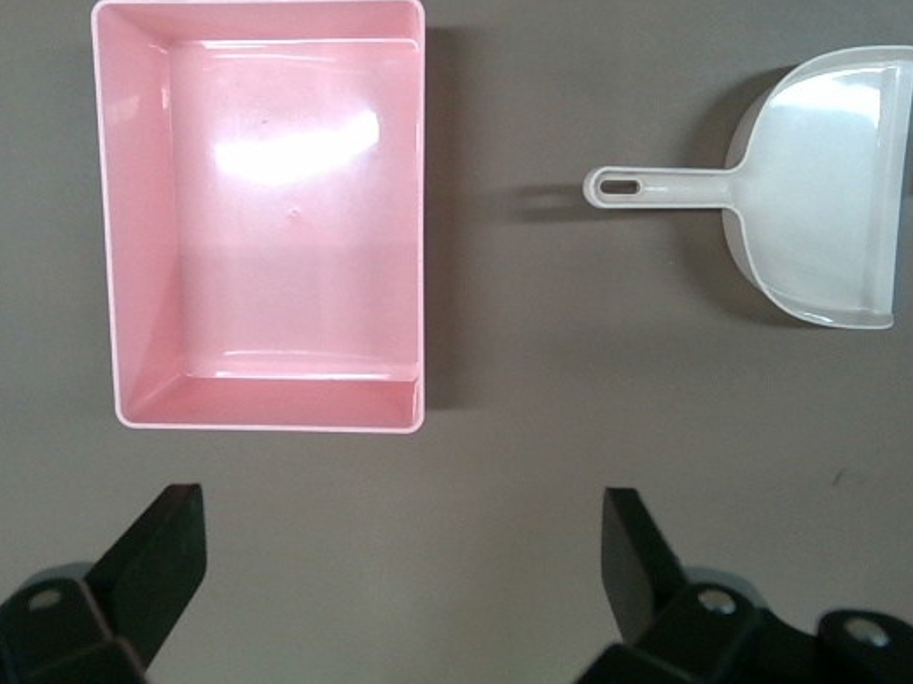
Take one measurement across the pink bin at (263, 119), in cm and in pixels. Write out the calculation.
Real size ~ 25.2 cm
Opposite edges: (105, 213), (422, 213)
Size in pixels = 422 - 105 = 317 px
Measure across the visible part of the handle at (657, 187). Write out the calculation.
Real size ~ 12.2 cm
Opposite edges: (583, 187), (730, 187)
Size in pixels = 730 - 583 = 147 px
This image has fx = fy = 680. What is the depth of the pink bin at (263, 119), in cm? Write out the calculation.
Depth = focal length * real size / size in pixels = 680 * 25.2 / 317 = 54.1 cm
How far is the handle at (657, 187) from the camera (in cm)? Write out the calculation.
Depth = focal length * real size / size in pixels = 680 * 12.2 / 147 = 56.4 cm
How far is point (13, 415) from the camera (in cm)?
63.0
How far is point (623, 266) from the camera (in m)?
0.596
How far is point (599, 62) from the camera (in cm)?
57.6
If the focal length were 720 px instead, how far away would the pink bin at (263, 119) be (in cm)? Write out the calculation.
Depth = focal length * real size / size in pixels = 720 * 25.2 / 317 = 57.2 cm
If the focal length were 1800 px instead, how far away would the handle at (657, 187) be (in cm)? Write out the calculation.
Depth = focal length * real size / size in pixels = 1800 * 12.2 / 147 = 149.4 cm
